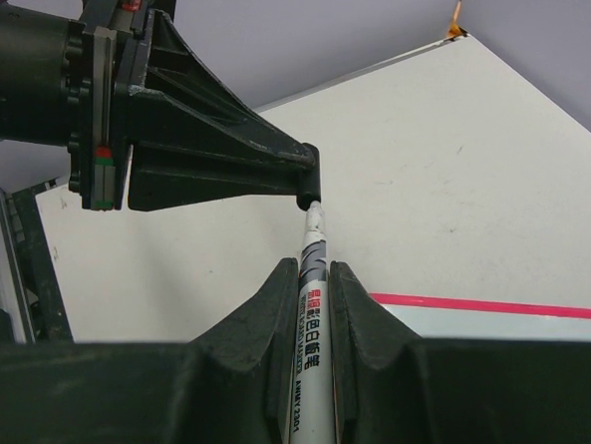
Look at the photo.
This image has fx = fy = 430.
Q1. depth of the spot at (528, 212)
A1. ~51.5 cm

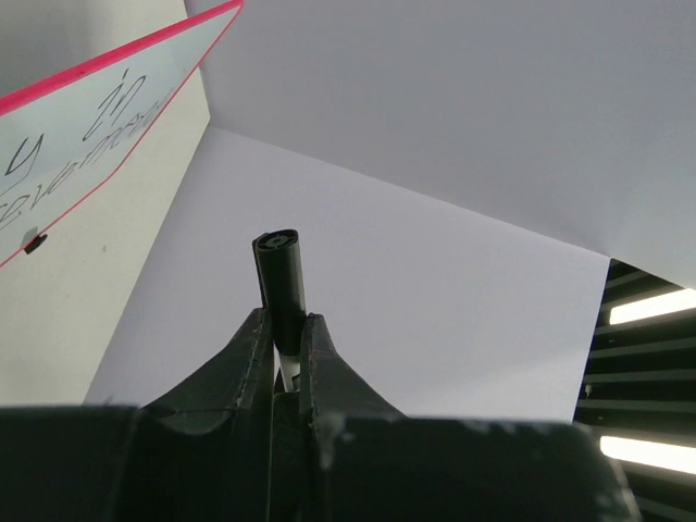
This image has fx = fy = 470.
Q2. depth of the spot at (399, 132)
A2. ~87.8 cm

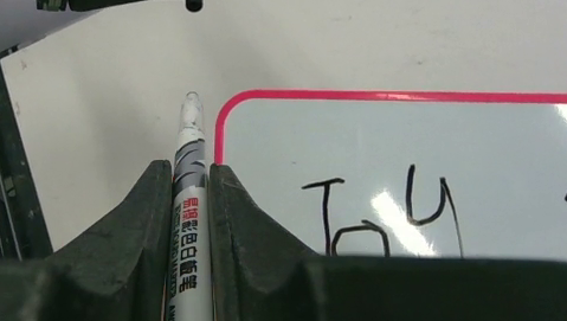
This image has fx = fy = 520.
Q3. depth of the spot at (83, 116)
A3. ~55.1 cm

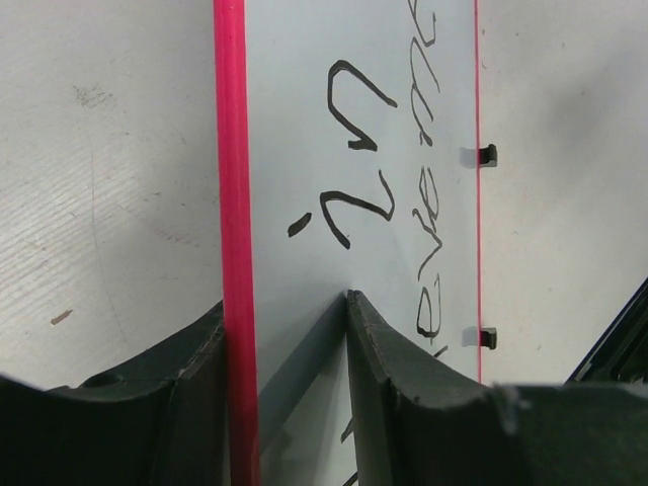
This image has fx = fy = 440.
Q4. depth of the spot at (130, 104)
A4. ~26.1 cm

